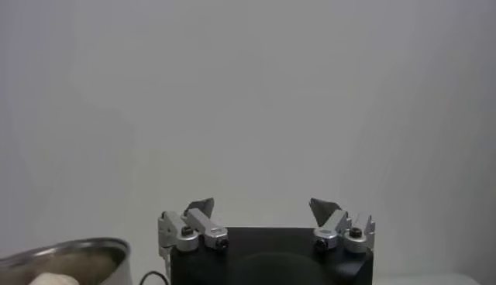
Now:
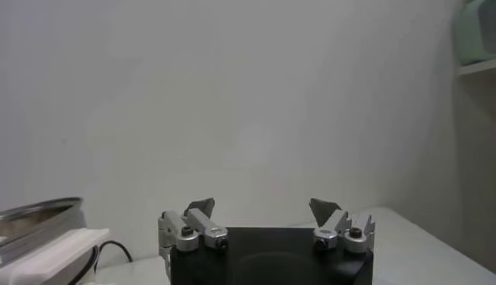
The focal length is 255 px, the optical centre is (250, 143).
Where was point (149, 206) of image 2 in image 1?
hidden
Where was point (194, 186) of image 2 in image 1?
[240, 223]
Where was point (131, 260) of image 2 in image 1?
out of view
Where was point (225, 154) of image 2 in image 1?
[274, 192]
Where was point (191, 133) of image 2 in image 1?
[240, 167]
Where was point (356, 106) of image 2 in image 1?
[432, 149]
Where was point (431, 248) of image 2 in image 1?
out of view
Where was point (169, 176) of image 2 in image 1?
[214, 209]
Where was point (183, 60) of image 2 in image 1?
[237, 91]
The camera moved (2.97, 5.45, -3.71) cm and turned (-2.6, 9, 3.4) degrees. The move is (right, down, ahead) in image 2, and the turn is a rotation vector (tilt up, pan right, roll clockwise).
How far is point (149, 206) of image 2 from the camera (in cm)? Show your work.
Match in image 1: hidden, so can't triangulate
Depth ~ 60.2 cm
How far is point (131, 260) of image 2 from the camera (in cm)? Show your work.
Match in image 1: out of view, so can't triangulate
Depth ~ 61.0 cm
